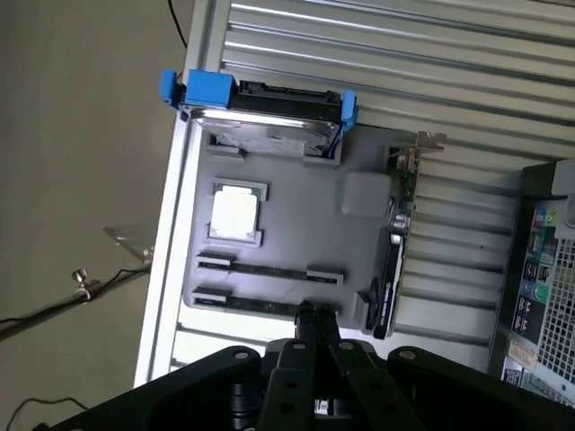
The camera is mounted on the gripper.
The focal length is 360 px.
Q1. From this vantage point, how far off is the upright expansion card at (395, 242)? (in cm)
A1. Roughly 28.7 cm.

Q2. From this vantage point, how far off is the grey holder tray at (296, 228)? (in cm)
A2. Roughly 36.0 cm.

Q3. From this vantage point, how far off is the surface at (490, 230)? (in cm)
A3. Roughly 36.1 cm.

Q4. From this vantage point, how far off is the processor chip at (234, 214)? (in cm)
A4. Roughly 34.8 cm.

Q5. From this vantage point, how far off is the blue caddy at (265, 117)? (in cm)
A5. Roughly 21.4 cm.

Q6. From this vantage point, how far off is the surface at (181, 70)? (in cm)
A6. Roughly 118.2 cm.

